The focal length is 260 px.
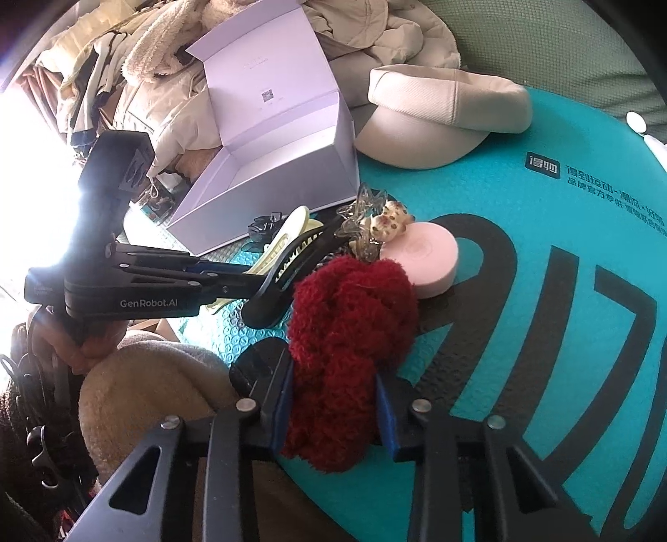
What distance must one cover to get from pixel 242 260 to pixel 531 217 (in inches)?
10.29

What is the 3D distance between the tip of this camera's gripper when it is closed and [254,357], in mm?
46

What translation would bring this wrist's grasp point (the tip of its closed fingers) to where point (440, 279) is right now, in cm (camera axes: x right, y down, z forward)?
(5.8, -4.1, 0.3)

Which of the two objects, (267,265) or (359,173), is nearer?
(267,265)

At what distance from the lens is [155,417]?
0.10 metres

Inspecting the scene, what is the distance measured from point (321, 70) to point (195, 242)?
0.32 meters

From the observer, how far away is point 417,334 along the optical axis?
0.14m

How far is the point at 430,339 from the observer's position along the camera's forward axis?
5.36 inches

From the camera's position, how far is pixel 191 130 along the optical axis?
34.2cm

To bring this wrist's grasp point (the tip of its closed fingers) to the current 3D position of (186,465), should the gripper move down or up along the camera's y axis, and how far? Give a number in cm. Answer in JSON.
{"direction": "down", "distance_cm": 1.7}

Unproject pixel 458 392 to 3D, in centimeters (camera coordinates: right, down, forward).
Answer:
(6.6, 5.5, 11.4)

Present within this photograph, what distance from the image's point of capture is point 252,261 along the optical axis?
237 millimetres

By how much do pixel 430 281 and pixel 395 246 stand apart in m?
0.03

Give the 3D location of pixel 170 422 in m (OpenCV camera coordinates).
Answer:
(-0.053, 0.044, 0.062)

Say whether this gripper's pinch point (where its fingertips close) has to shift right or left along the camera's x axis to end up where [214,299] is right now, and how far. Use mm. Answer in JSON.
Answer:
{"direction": "left", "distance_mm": 71}

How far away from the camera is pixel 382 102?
203 millimetres

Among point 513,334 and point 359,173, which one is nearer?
point 513,334

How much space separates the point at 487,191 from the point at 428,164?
0.06m

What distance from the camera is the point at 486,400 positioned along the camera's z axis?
10.5 cm

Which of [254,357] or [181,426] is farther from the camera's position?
[254,357]

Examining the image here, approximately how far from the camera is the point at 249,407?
72 millimetres

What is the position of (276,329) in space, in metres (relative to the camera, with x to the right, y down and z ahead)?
(-0.041, 0.031, 0.184)

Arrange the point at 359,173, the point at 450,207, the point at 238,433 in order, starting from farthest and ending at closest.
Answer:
the point at 359,173 → the point at 450,207 → the point at 238,433

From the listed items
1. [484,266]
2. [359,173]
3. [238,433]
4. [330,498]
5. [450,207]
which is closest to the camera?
[238,433]

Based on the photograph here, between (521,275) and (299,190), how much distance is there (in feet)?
0.62

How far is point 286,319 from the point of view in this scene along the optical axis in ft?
0.61

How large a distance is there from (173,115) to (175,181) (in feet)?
0.87
